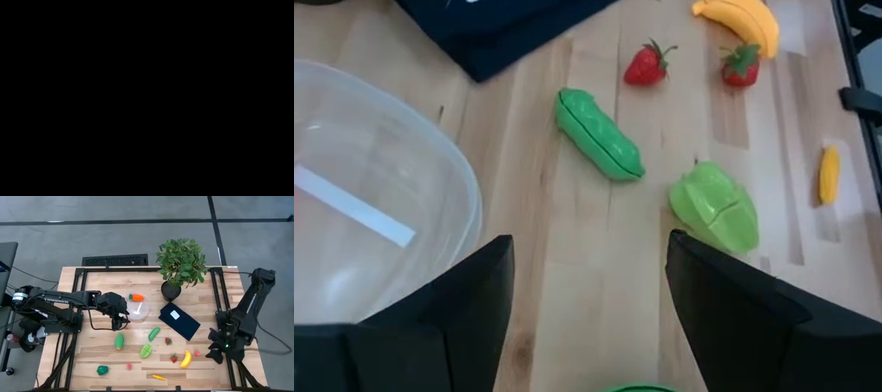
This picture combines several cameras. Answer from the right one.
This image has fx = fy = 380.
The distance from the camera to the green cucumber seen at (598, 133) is 0.29 meters.
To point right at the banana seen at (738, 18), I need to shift 0.18 meters right and 0.08 meters up.
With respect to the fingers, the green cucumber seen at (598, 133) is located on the right.
